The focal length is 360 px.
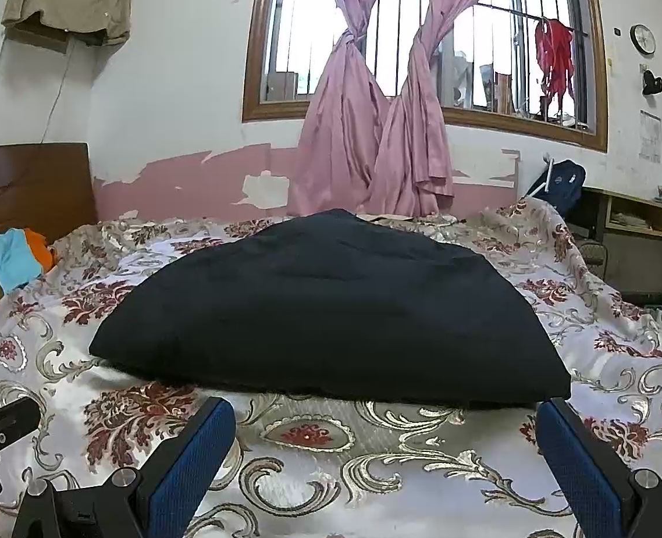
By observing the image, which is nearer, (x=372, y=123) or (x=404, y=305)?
(x=404, y=305)

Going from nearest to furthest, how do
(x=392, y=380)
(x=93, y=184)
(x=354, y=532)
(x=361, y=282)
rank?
(x=354, y=532) < (x=392, y=380) < (x=361, y=282) < (x=93, y=184)

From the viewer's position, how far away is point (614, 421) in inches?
11.18

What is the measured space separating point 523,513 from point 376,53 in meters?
1.691

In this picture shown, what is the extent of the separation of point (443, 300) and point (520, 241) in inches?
38.65

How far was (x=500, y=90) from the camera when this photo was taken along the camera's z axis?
139.3cm

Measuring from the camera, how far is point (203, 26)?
135.9cm

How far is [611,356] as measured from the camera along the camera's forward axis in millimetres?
394

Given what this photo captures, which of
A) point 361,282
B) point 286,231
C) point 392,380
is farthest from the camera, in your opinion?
point 286,231

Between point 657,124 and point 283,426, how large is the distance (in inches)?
91.28

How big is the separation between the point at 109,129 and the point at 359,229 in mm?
1728

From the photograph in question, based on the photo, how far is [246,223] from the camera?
1287 mm

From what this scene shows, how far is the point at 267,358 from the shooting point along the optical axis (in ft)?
1.063

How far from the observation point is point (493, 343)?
300 millimetres

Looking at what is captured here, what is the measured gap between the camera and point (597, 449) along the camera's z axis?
59 mm

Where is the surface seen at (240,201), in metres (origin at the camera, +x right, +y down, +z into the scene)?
(-0.412, -0.306, 1.568)

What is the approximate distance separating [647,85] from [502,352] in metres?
2.113

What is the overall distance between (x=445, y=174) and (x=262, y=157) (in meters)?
0.791

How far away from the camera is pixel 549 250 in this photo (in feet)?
3.313

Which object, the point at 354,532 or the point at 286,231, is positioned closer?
the point at 354,532

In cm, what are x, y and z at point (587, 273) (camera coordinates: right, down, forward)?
(67.1, -0.3, 77.1)

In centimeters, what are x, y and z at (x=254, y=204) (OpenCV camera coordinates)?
(-34.6, -29.0, 156.8)

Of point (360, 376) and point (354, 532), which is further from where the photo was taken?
point (360, 376)
